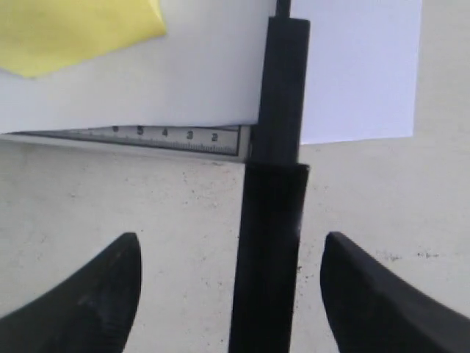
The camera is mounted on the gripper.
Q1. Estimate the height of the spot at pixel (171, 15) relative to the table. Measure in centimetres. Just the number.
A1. 3.9

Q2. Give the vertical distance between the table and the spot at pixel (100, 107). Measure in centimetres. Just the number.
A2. 3.9

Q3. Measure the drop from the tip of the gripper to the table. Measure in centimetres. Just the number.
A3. 5.8

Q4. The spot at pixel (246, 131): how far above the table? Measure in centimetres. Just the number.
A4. 3.9

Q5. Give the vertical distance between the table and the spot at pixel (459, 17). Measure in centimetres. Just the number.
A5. 0.0

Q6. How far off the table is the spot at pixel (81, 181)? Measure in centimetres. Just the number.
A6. 0.0

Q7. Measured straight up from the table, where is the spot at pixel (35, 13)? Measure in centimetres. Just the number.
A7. 7.7

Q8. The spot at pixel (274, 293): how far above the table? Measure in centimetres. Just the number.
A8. 7.0

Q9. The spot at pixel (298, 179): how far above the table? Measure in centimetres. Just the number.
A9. 6.8

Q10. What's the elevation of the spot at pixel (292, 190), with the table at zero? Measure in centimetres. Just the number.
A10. 6.9

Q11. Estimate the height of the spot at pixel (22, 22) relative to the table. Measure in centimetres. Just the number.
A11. 7.5

